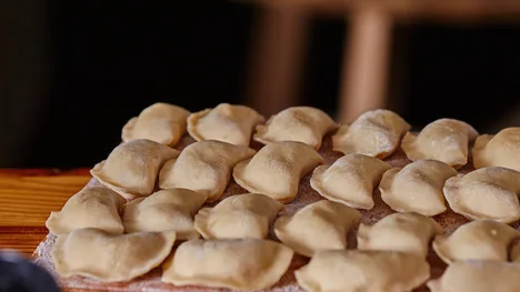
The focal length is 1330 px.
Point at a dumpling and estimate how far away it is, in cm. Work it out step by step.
Location: (361, 274)
Edge pixels: (297, 278), (429, 271)
Size in the image = √((429 − 297)² + (278 − 271)²) = 132 px
True size ≈ 8.3 cm
Distance from the camera = focal length × true size ÷ size in the image = 1330 × 8.3 ÷ 132 = 83.6 cm
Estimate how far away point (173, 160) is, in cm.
99.6
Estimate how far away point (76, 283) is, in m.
0.863
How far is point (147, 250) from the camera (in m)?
0.866
